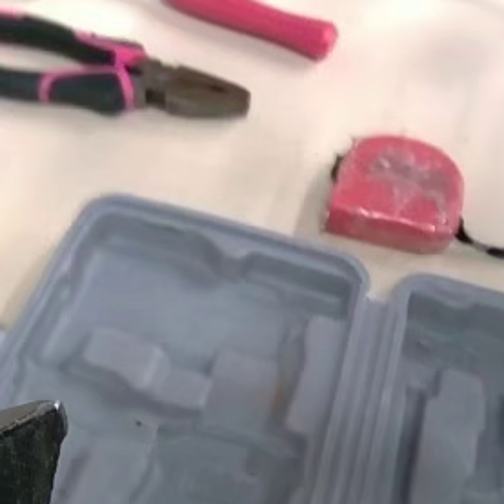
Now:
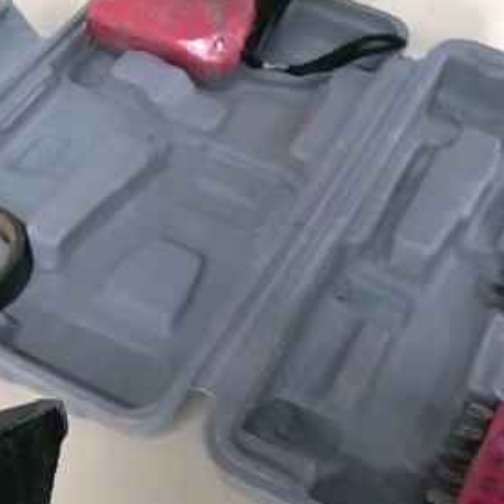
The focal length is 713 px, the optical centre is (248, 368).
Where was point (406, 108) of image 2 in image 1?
[388, 359]
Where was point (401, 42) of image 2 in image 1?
[363, 283]
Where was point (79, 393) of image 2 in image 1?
out of view
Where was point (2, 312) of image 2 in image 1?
out of view
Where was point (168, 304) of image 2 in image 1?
out of view
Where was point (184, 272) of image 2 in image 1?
out of view
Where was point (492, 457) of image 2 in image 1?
out of view
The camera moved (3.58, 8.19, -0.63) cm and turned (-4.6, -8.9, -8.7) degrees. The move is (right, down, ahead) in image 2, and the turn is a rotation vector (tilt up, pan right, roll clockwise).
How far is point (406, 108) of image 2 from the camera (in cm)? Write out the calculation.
In image 1: (388, 359)
Lens distortion: small
With the camera's turn undone = (388, 359) rotated by (4.6, 8.9, 8.7) degrees = (512, 331)
Shift in y = 331 - 108 = 223 px
Pixels from centre = 331 - 368 = -37 px
Depth = (focal length × move down - pixels from centre × move ahead) / shift = (713 × 8.19 - (-37) × (-0.63)) / 223 = (5839.47 - 23.31) / 223 = 5816.16 / 223 = 26.1 cm
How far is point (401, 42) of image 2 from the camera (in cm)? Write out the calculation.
In image 1: (363, 283)
Lens distortion: small
With the camera's turn undone = (363, 283) rotated by (4.6, 8.9, 8.7) degrees = (499, 248)
Shift in y = 248 - 42 = 206 px
Pixels from centre = 248 - 368 = -120 px
Depth = (focal length × move down - pixels from centre × move ahead) / shift = (713 × 8.19 - (-120) × (-0.63)) / 206 = (5839.47 - 75.6) / 206 = 5763.87 / 206 = 28.0 cm
